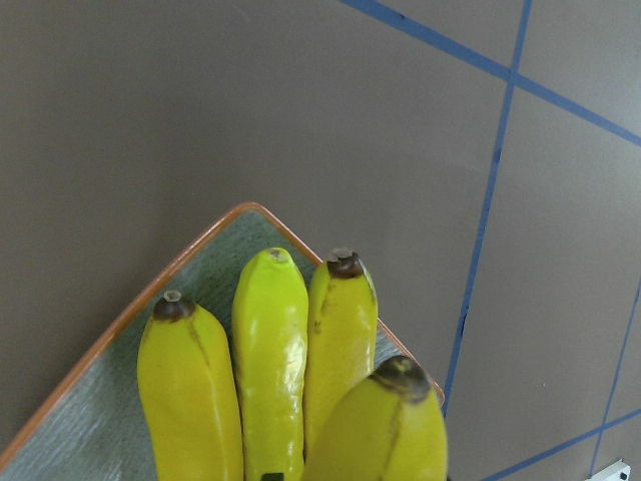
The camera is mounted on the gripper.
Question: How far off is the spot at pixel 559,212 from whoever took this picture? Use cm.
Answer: I'd say 48.0 cm.

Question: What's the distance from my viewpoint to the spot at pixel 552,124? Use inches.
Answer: Looks like 17.2 in.

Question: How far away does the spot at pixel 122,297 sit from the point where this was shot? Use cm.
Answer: It's roughly 24.0 cm from the lens.

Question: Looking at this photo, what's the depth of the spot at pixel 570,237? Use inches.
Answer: Around 19.8 in.

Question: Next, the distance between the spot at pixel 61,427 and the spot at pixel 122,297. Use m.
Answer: Estimated: 0.067 m.

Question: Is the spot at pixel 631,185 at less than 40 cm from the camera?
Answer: no

